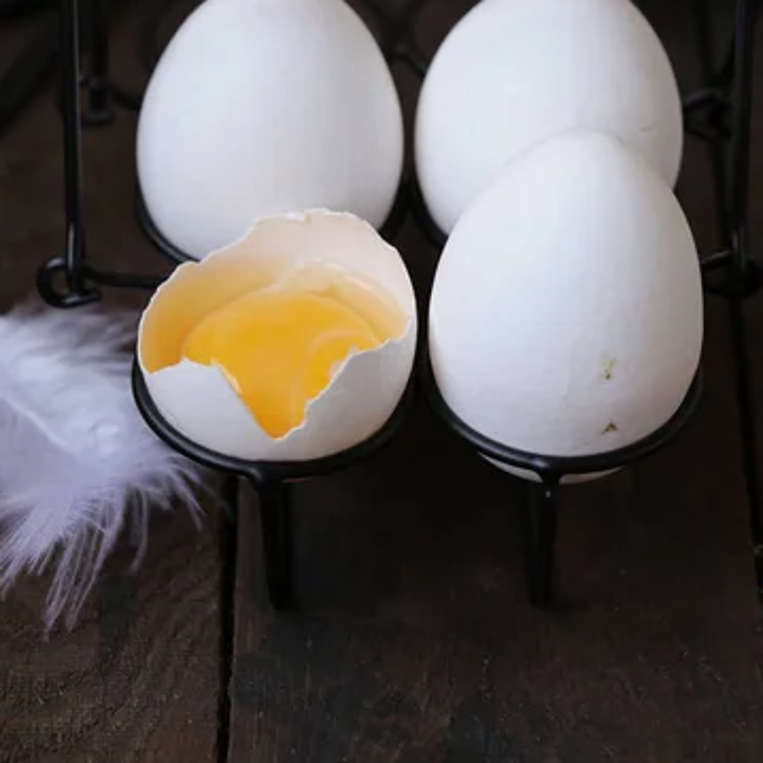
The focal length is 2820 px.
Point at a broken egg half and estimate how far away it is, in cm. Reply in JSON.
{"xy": [283, 341], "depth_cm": 45.7}
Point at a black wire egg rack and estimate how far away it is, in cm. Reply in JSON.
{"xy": [409, 205], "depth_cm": 49.6}
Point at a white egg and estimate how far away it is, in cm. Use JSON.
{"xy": [570, 302], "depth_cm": 43.0}
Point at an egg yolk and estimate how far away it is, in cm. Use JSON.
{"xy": [290, 343], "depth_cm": 45.7}
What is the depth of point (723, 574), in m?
0.471
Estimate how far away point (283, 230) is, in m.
0.462
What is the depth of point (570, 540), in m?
0.476
